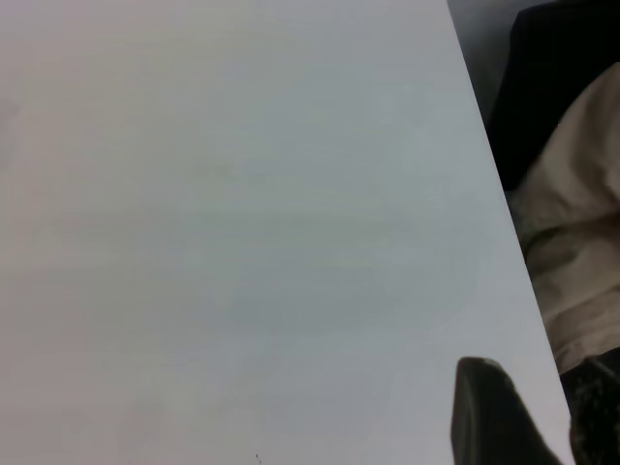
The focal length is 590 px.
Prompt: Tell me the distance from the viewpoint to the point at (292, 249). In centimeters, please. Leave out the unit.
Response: 50.7

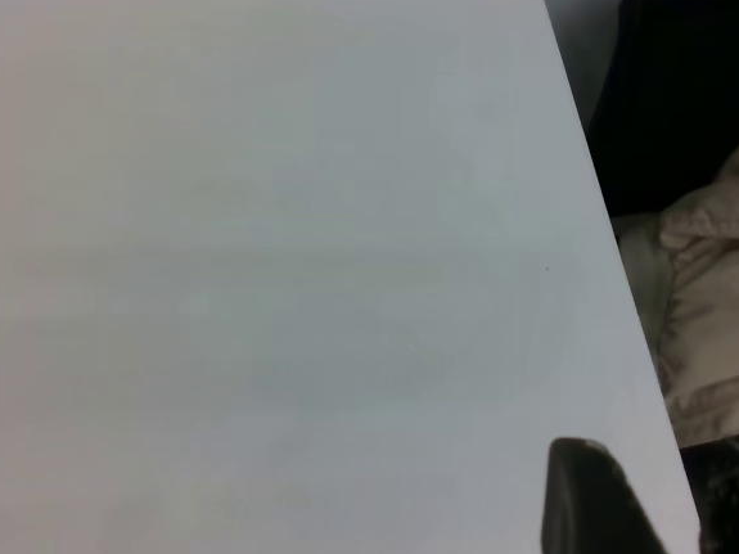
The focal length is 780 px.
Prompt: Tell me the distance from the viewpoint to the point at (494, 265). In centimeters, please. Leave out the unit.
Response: 53.8

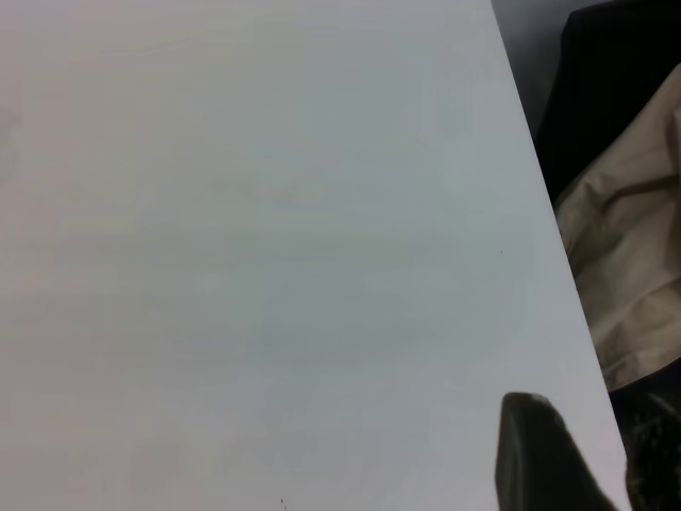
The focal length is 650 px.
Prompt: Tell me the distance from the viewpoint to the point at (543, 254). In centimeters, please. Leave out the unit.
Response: 54.5

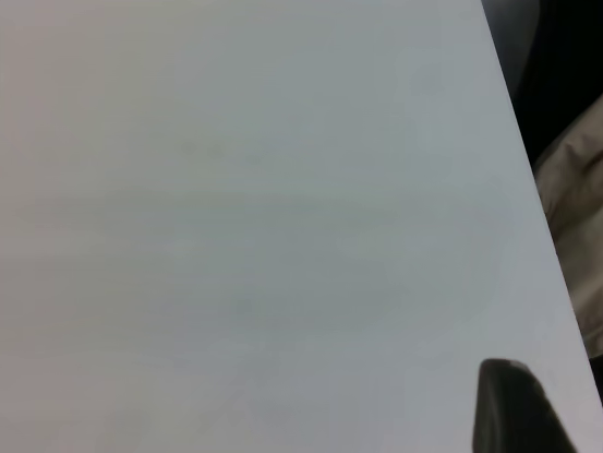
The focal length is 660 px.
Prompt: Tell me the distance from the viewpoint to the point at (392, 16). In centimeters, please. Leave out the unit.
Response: 63.6

